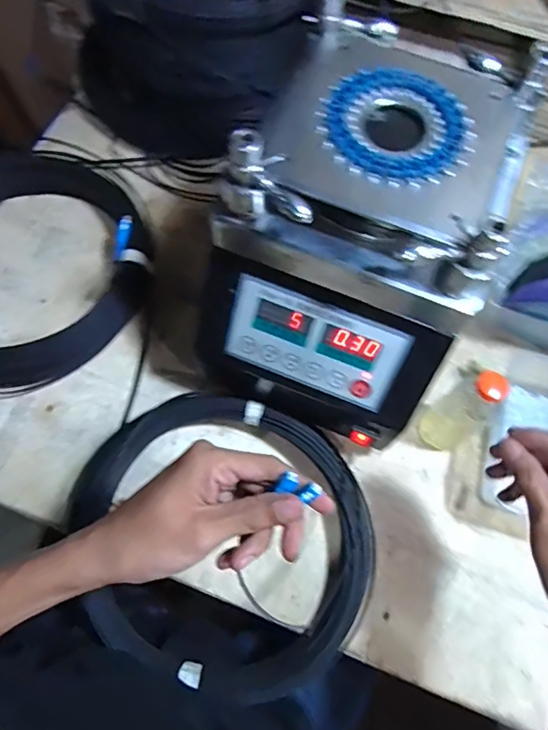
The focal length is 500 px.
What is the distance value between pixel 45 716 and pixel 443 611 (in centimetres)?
37.2

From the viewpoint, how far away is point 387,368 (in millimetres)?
437

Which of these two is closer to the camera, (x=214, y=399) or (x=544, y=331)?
(x=214, y=399)

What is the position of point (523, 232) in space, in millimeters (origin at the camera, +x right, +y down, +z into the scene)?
(283, -151, 567)

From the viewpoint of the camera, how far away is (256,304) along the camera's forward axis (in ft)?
1.445

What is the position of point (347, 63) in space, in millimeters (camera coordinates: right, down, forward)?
(63, -258, 428)

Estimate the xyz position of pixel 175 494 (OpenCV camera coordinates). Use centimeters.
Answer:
(-5.9, 7.7, 30.0)

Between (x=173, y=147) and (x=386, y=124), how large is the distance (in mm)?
386

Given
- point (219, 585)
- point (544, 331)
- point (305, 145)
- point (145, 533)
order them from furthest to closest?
point (544, 331)
point (219, 585)
point (305, 145)
point (145, 533)

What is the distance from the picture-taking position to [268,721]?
17.58 inches

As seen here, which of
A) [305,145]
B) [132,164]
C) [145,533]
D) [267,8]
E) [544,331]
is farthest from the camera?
[132,164]

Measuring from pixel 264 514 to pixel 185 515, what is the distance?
0.154 ft

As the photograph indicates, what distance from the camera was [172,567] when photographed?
0.987ft

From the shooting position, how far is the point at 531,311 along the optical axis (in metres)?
0.534

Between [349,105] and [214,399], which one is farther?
[214,399]

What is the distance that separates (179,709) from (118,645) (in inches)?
3.42

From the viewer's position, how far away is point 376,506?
544mm

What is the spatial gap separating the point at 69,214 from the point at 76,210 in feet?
0.034

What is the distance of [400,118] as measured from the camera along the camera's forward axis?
0.386 meters

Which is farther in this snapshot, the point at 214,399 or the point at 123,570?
the point at 214,399

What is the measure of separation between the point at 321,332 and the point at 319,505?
0.572 ft

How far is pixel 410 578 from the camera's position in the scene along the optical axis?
0.518m

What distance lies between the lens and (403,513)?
54.2 centimetres
